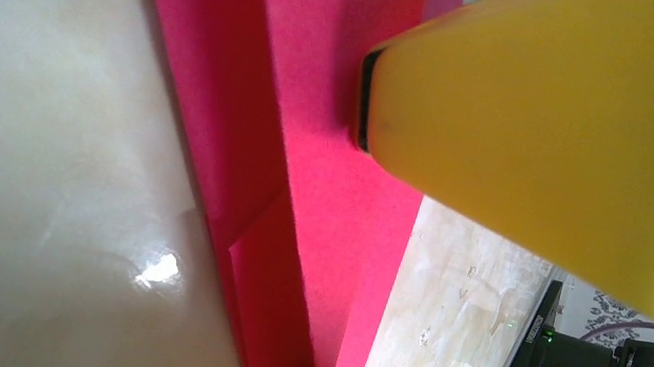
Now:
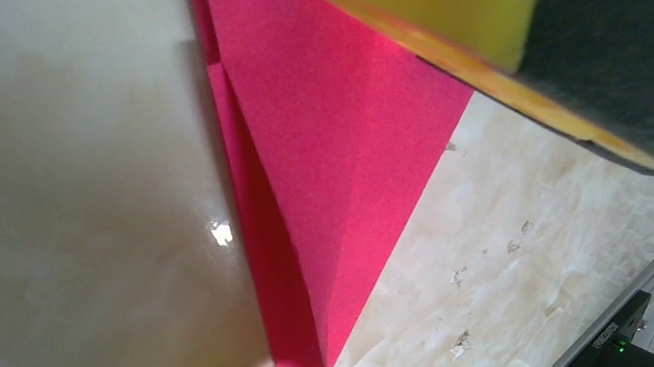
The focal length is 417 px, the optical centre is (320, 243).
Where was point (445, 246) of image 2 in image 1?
[412, 317]
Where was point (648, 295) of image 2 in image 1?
[560, 283]
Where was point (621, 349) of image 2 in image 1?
[550, 339]
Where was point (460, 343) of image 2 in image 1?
out of view
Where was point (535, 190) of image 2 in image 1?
[474, 239]
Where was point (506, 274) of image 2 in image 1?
[460, 317]
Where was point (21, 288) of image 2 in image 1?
out of view
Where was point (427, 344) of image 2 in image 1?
out of view
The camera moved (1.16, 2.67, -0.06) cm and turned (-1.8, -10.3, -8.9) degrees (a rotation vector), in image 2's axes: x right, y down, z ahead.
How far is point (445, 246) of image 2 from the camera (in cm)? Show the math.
Same point in image 1: (412, 317)
Lens distortion: small
Corrected for the turn = (412, 317) rotated by (1.8, 10.3, 8.9) degrees = (481, 327)
Disparity in y = 327 - 246 = 81 px
Pixels from centre = 327 - 243 = 84 px
Depth = (focal length * move down - pixels from centre * move ahead) / disparity = (417 * 2.67 - 84 * (-0.06)) / 81 = (1113.39 - (-5.04)) / 81 = 1118.43 / 81 = 13.8 cm
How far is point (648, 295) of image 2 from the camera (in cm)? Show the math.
Same point in image 1: (560, 283)
Lens distortion: small
Corrected for the turn = (560, 283) rotated by (1.8, 10.3, 8.9) degrees = (661, 322)
Disparity in y = 322 - 295 = 27 px
Pixels from centre = 322 - 243 = 79 px
Depth = (focal length * move down - pixels from centre * move ahead) / disparity = (417 * 2.67 - 79 * (-0.06)) / 27 = (1113.39 - (-4.74)) / 27 = 1118.13 / 27 = 41.4 cm
